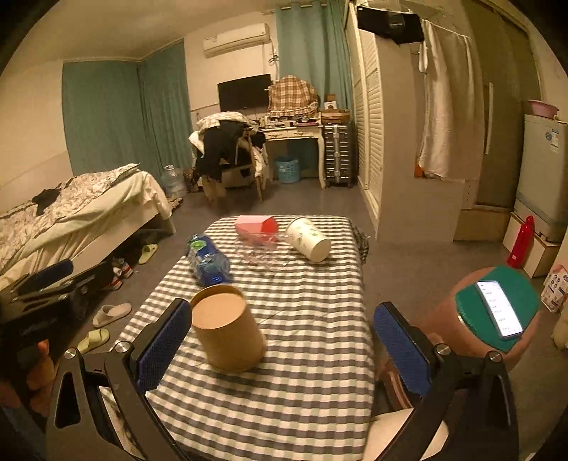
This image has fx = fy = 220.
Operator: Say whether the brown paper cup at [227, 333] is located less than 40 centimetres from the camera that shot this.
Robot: yes
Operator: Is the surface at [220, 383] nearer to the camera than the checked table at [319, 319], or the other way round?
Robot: the surface at [220, 383]
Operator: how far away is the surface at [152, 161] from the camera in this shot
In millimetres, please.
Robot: 3108 millimetres
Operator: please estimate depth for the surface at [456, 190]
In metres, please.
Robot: 1.048 metres
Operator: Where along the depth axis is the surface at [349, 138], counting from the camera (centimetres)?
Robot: 206.6 centimetres
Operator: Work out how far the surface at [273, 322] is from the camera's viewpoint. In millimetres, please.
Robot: 308 millimetres
